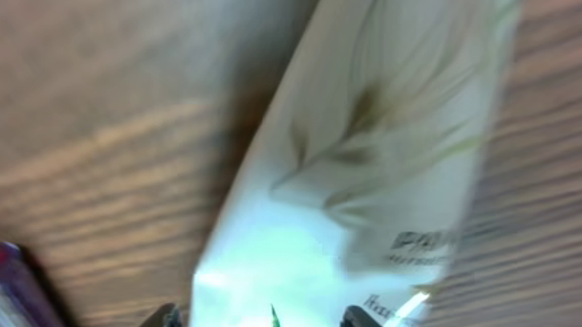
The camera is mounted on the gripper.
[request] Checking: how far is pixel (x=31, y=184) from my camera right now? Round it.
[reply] 15 cm
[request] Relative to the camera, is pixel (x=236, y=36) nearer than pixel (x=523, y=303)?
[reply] yes
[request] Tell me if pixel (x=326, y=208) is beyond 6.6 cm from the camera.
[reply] yes
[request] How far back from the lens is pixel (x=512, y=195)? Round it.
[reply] 14 cm
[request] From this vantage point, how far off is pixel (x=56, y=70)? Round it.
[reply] 13 cm
